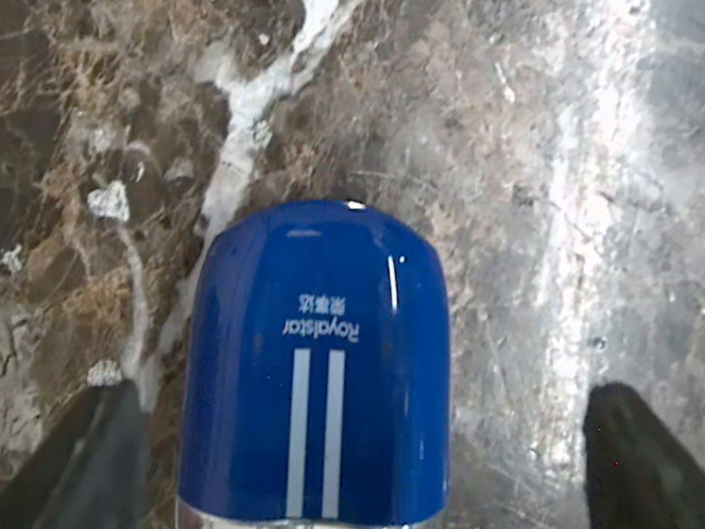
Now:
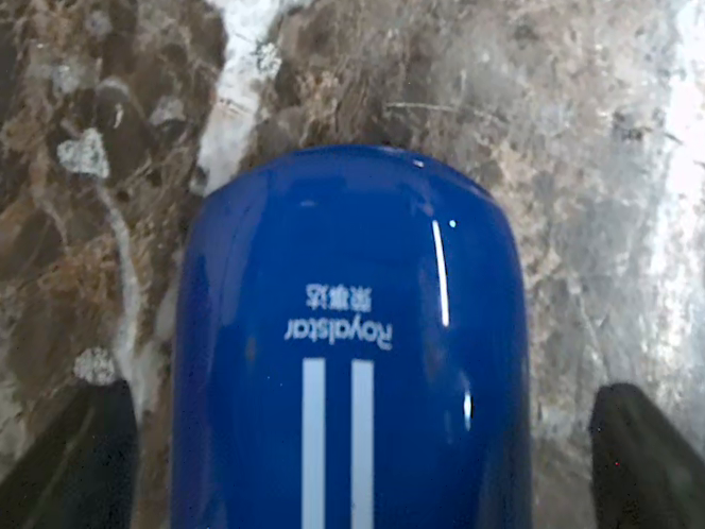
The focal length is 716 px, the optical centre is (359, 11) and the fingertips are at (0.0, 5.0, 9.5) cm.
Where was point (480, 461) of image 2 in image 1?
[414, 438]
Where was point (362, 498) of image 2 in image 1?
[332, 453]
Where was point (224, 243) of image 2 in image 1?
[234, 264]
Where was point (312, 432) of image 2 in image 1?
[298, 403]
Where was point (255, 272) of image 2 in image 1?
[261, 284]
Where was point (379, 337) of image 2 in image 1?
[350, 333]
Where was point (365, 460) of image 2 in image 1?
[336, 425]
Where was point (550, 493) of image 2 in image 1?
[460, 476]
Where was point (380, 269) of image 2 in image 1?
[352, 285]
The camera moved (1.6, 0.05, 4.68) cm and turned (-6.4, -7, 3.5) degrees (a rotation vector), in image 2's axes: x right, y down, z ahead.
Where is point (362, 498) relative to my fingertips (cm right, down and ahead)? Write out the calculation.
Same point in image 1: (332, 453)
Lens distortion: small
With the camera's turn undone = (332, 453) rotated by (6.4, 7, -3.5) degrees = (442, 349)
Parallax in y = 349 - 498 = -149 px
Pixels from centre = 349 - 11 = 338 px
Depth = (focal length × move down - pixels from centre × move ahead) / parallax = (716 × 0.05 - 338 × 4.68) / (-149) = (35.8 - 1581.84) / (-149) = -1546.04 / (-149) = 10.4 cm
Right of the camera ≈ 0.0 cm
Down from the camera ≈ 6.7 cm
From the fingertips = (right, down, depth) - fingertips = (0.0, 6.7, 10.4) - (0.0, 5.0, 9.5) = (0.0, 1.7, 0.9) cm
If I closed now, would that point be between the fingertips? maybe
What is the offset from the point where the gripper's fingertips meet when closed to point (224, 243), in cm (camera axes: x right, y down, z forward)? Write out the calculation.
Same point in image 1: (234, 264)
Lens distortion: small
With the camera's turn undone = (234, 264) rotated by (6.4, 7, -3.5) degrees = (338, 179)
Parallax in x = 338 - 224 = 114 px
Pixels from centre = 338 - 359 = -21 px
Depth = (focal length × move right - pixels from centre × move ahead) / parallax = (716 × 1.6 - (-21) × 4.68) / 114 = (1145.6 - (-98.28)) / 114 = 1243.88 / 114 = 10.9 cm
Right of the camera ≈ -2.1 cm
Down from the camera ≈ 3.3 cm
From the fingertips = (right, down, depth) - fingertips = (-2.1, 3.3, 10.9) - (0.0, 5.0, 9.5) = (-2.1, -1.7, 1.4) cm
If I closed now, would that point be between the fingertips? no
